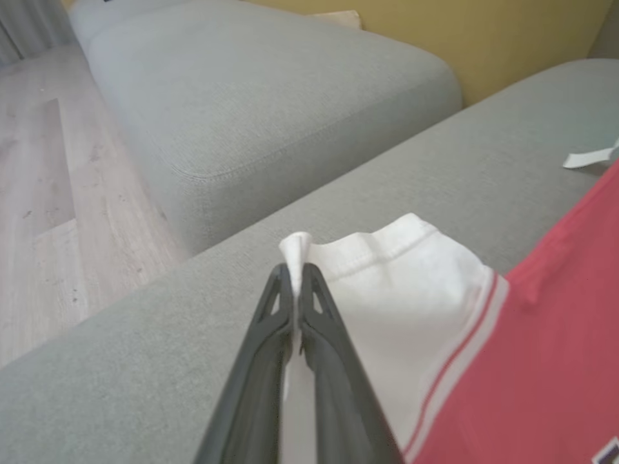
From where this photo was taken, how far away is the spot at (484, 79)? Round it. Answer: roughly 62 centimeters
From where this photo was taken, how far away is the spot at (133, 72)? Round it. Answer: roughly 69 centimeters
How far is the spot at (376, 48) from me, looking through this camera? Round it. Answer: roughly 62 centimeters
